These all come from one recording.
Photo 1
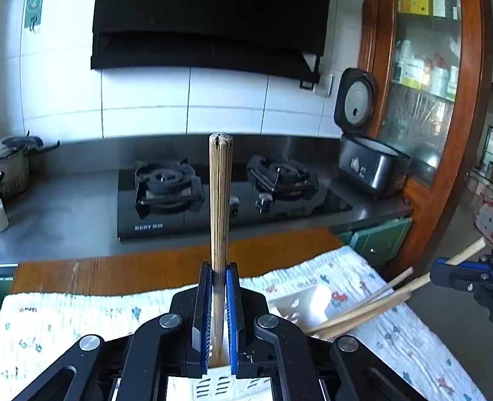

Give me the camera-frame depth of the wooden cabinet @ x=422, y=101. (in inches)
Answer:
36 in
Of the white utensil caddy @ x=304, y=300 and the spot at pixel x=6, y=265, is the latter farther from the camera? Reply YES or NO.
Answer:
YES
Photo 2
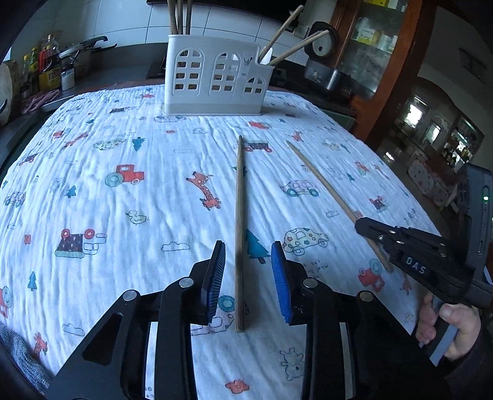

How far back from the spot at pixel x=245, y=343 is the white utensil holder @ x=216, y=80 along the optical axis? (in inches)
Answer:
7 in
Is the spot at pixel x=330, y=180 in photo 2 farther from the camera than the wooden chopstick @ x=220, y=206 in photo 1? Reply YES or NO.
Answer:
YES
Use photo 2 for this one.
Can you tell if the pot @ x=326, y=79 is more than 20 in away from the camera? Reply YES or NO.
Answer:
YES
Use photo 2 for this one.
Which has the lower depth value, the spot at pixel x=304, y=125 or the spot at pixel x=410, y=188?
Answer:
the spot at pixel x=304, y=125
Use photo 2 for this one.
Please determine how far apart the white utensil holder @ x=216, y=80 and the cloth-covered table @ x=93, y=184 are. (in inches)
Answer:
9 in
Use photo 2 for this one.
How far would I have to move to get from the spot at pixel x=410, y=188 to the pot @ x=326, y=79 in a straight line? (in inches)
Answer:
102 in
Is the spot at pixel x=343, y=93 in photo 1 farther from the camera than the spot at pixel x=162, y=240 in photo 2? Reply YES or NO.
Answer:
YES
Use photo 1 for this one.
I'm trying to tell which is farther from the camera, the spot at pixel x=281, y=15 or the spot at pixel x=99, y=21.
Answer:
the spot at pixel x=281, y=15
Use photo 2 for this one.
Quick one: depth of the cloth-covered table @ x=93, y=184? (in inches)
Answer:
6 in
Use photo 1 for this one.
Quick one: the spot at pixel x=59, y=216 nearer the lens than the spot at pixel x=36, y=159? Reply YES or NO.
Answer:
YES
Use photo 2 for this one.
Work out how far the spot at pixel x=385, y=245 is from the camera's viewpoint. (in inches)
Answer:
6 in
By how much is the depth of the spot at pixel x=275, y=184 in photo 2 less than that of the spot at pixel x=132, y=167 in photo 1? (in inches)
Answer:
28 in
